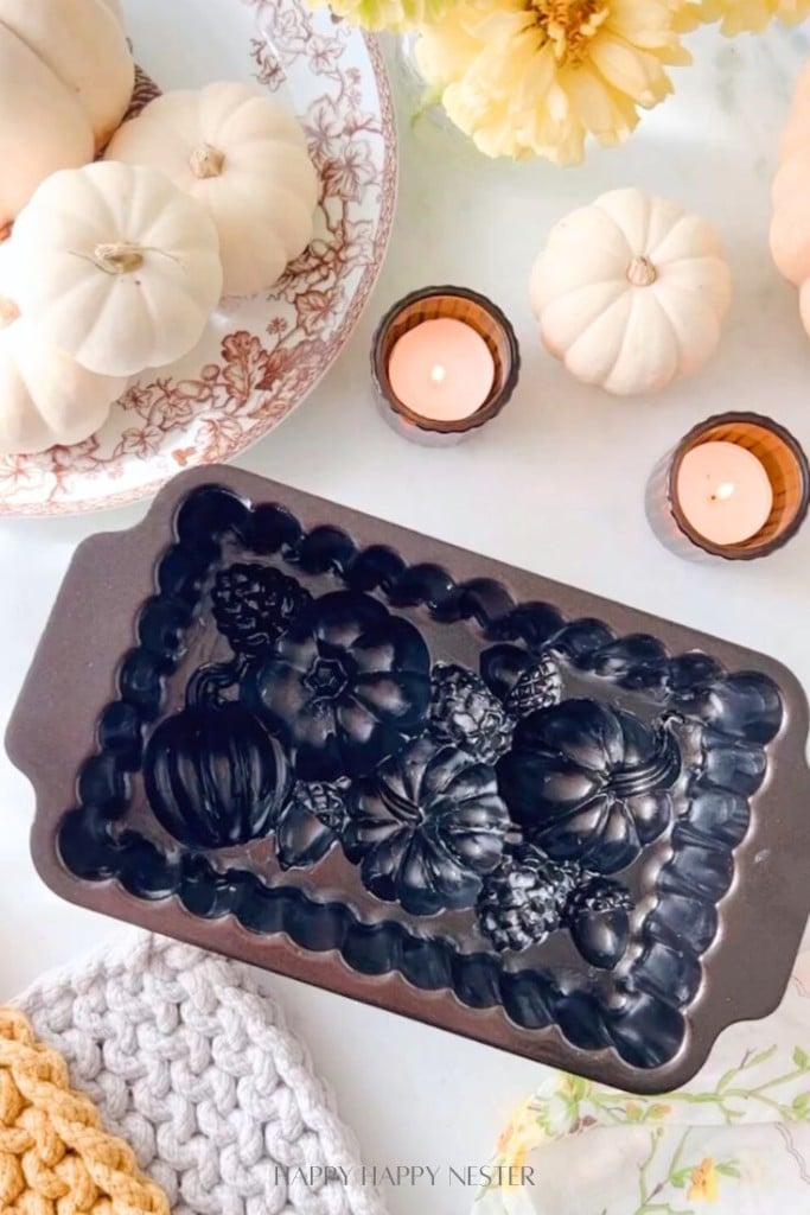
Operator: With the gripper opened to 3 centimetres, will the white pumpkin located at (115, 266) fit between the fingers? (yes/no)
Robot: No
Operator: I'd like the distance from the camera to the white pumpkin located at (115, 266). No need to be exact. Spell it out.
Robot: Fifty-four centimetres
